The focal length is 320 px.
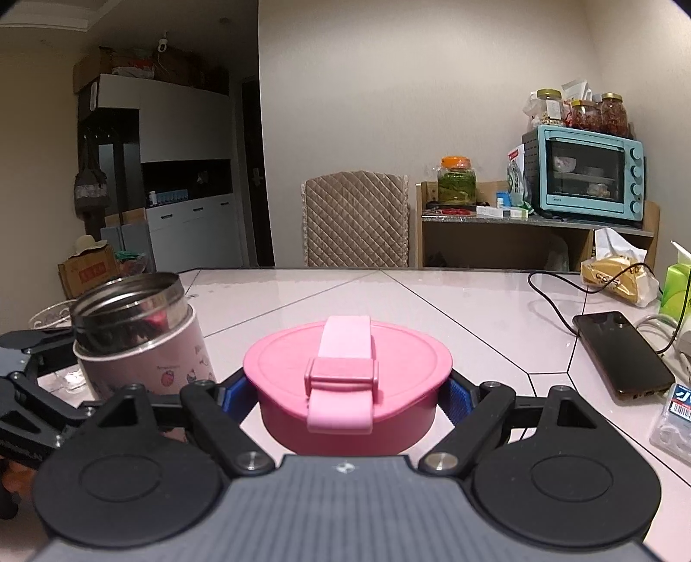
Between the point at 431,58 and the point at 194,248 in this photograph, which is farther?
the point at 194,248

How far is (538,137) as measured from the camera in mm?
795

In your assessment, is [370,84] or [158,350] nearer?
[158,350]

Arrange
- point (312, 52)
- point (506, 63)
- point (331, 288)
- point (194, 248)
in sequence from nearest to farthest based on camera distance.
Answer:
point (331, 288), point (506, 63), point (312, 52), point (194, 248)

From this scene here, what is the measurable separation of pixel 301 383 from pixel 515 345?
28.0 cm

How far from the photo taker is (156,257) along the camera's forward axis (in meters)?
2.052

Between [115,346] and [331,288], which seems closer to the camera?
[115,346]

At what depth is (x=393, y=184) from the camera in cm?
114.2

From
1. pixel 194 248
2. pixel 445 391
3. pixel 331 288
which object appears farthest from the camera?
pixel 194 248

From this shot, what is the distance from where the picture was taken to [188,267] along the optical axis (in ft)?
7.839

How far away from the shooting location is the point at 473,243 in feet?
3.754

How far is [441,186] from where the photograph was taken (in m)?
1.081

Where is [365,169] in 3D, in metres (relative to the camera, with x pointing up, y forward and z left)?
(0.509, 1.273, -0.071)

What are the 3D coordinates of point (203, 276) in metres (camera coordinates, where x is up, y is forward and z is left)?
(0.032, 0.643, 0.311)

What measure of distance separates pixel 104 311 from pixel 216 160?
10.052 feet

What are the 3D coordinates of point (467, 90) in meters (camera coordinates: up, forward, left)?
(0.804, 1.036, -0.477)

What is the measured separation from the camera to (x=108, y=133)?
170.6cm

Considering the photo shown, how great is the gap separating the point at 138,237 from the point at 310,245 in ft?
5.260

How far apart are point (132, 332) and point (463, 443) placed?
14.5 cm

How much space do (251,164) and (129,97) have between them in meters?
1.522

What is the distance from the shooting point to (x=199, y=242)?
2.513 meters

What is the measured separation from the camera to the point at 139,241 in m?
2.007

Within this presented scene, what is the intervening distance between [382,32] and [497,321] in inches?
52.10
